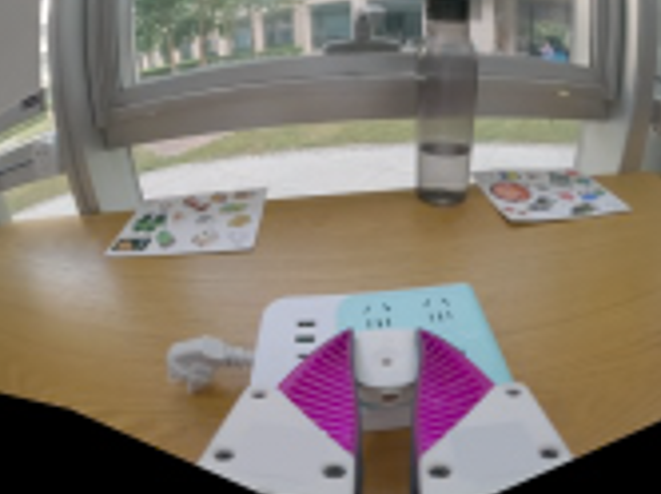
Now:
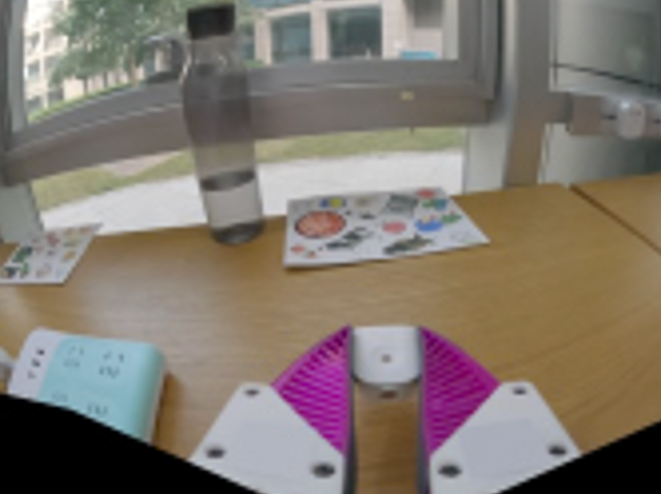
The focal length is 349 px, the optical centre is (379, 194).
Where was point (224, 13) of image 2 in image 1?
[464, 3]
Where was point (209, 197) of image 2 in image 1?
[424, 161]
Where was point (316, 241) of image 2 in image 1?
[518, 204]
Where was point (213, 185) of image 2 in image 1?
[432, 150]
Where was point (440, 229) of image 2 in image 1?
[596, 199]
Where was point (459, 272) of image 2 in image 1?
[624, 229]
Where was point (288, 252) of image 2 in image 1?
[504, 211]
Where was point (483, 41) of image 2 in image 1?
[609, 54]
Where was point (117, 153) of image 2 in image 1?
[288, 117]
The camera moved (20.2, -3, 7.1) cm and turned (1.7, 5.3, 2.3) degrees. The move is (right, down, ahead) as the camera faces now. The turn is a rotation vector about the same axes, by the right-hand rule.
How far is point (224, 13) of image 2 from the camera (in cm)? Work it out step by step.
In image 1: (464, 3)
Lens distortion: too large to triangulate
Depth by eye ~ 27.8 cm
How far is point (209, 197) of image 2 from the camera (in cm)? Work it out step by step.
In image 1: (424, 161)
Lens distortion: too large to triangulate
Depth by eye ~ 34.1 cm
